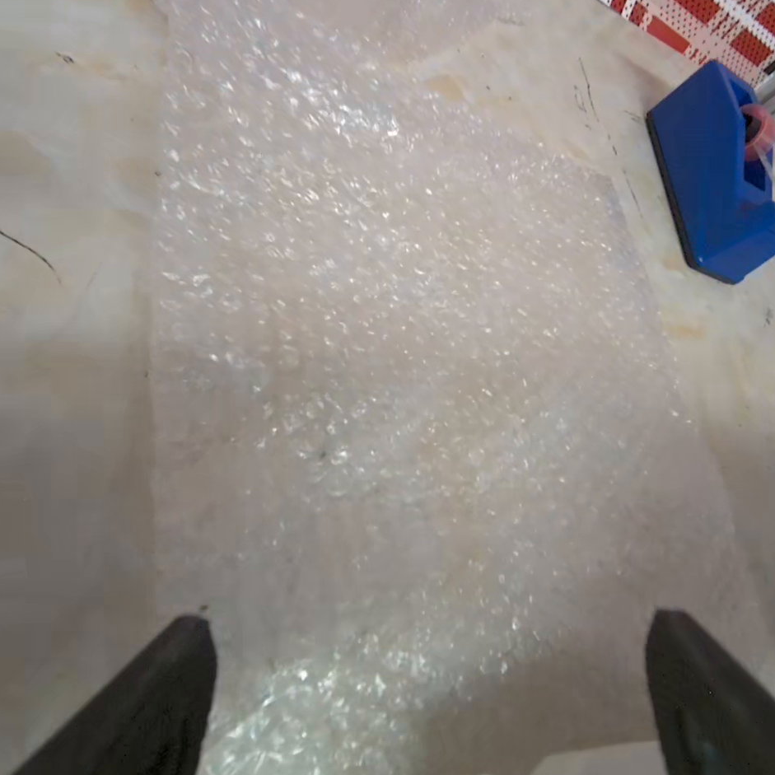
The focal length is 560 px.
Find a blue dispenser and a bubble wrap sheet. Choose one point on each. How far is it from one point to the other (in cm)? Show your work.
Blue dispenser: pixel (735, 226), depth ~ 39.9 cm
Bubble wrap sheet: pixel (439, 493), depth ~ 22.1 cm
Gap across the image ~ 25.3 cm
Depth gap = 39.9 - 22.1 = 17.8 cm
Distance = sqrt(gap across the image**2 + depth gap**2) = sqrt(25.3**2 + 17.8**2) = 30.9 cm
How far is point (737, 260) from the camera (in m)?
0.415
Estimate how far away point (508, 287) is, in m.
0.290
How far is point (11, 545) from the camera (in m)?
0.145
